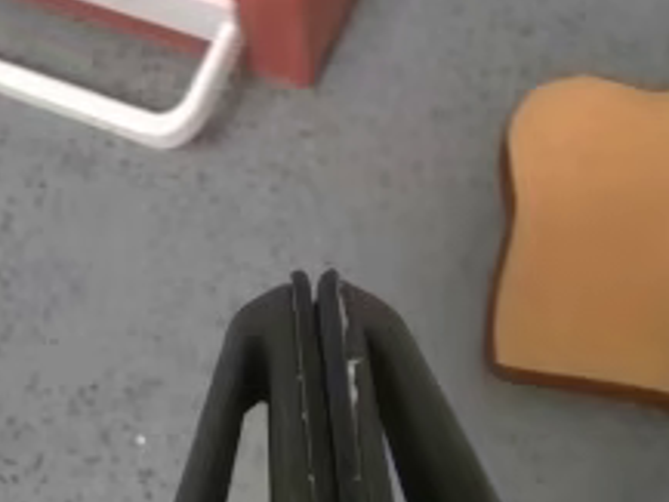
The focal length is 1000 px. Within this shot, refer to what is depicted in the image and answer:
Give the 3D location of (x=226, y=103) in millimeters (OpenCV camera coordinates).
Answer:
(-45, -60, 416)

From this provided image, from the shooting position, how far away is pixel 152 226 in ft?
1.311

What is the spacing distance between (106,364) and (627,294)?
193 mm

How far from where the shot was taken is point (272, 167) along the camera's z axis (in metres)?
0.405

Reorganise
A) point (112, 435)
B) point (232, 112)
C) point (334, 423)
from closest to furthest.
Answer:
point (334, 423), point (112, 435), point (232, 112)

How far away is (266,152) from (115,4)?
8.1 cm

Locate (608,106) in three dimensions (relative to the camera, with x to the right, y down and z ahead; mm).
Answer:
(98, -51, 380)

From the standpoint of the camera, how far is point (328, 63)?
41.9 centimetres

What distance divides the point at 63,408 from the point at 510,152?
19.3 cm

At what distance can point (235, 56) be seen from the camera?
382 millimetres

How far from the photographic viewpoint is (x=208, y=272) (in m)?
0.392

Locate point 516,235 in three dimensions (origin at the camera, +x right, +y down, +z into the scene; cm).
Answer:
(6.4, -0.5, 36.8)

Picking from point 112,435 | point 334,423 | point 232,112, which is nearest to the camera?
point 334,423

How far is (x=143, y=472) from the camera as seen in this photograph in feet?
1.207

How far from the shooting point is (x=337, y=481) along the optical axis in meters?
0.091

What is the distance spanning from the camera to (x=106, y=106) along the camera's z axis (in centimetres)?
36.9

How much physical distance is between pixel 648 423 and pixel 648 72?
138 millimetres

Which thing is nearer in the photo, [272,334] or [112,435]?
[272,334]

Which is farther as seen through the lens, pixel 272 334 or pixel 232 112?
pixel 232 112

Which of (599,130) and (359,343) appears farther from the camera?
(599,130)

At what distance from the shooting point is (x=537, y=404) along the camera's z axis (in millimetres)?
368

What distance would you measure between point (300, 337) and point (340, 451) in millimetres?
19

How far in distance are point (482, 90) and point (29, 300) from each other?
198 millimetres
